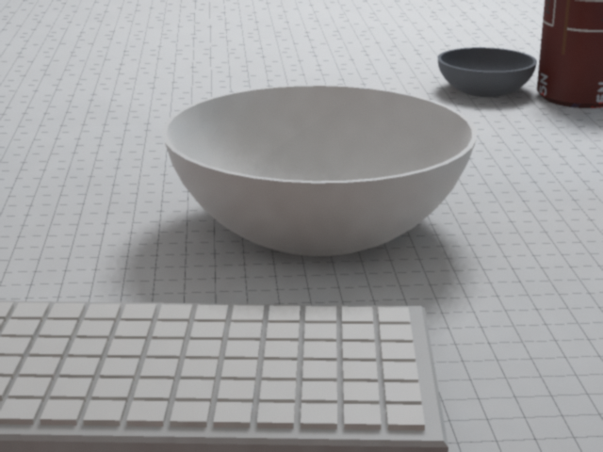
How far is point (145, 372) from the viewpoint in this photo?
0.52 meters

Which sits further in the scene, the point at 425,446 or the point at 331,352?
the point at 331,352

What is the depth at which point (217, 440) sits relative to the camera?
47.7 cm

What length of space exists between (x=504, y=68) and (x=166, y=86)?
0.32 metres

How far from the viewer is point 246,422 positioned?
1.584ft

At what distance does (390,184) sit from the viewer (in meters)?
0.62

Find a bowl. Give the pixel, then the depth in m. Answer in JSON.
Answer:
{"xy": [318, 151], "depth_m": 0.782}

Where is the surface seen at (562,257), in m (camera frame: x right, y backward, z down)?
(0.161, -0.682, 0.019)

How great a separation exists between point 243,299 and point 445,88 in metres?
0.46

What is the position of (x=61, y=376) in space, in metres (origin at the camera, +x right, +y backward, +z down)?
(-0.112, -0.520, 0.070)

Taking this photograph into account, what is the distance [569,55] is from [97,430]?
2.018 ft

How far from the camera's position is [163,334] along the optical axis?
555mm

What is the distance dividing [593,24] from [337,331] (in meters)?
0.49

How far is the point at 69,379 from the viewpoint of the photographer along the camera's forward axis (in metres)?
0.52

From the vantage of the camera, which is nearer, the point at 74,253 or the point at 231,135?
the point at 74,253

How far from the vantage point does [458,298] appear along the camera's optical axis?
63.0cm

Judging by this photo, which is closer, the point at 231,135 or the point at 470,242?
the point at 470,242

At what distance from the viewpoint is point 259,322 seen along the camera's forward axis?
0.57 meters
